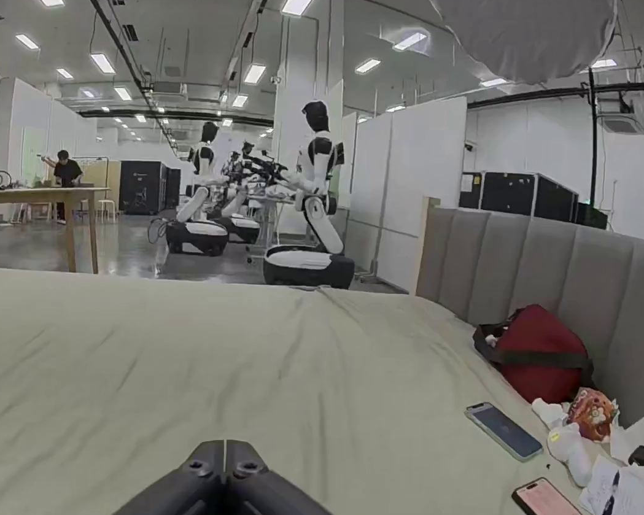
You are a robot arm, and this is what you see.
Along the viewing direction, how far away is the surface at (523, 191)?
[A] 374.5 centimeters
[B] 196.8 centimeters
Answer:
A
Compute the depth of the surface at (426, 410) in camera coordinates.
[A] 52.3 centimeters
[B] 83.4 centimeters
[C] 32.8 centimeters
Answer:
A
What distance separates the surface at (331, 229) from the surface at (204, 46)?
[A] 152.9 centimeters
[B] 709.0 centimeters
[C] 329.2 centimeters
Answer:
B
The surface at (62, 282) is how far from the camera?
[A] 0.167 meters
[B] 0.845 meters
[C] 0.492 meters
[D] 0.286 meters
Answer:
B
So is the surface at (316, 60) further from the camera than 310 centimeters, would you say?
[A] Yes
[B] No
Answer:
A
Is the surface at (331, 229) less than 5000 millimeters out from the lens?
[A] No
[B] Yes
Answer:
B
